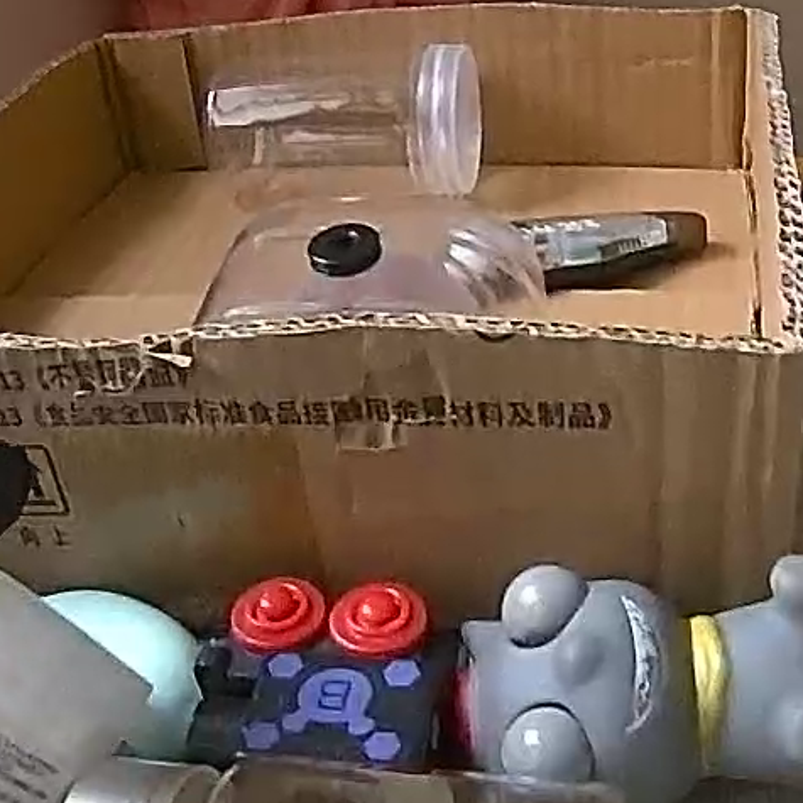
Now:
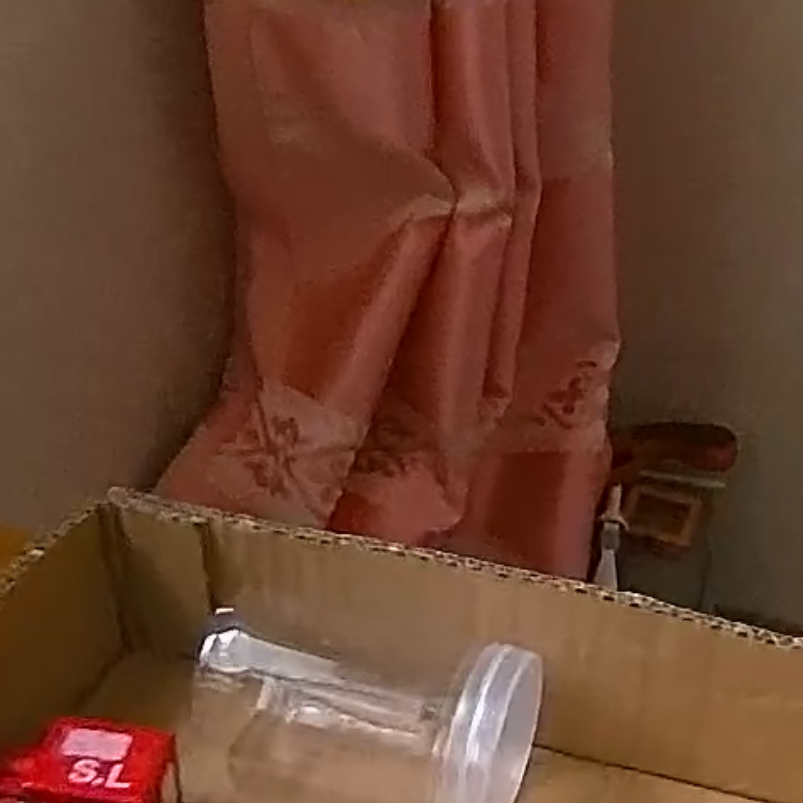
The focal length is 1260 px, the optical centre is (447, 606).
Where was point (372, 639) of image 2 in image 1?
[333, 87]
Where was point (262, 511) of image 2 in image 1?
hidden
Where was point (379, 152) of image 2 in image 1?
out of view
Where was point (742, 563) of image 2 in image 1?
hidden
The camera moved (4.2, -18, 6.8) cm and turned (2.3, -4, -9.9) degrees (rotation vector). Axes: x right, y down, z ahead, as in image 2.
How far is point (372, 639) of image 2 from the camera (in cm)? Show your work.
Same point in image 1: (333, 87)
Lens distortion: too large to triangulate
Estimated depth ~ 36.2 cm
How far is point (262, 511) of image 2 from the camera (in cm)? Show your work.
Same point in image 1: hidden, so can't triangulate
Estimated depth ~ 74.4 cm
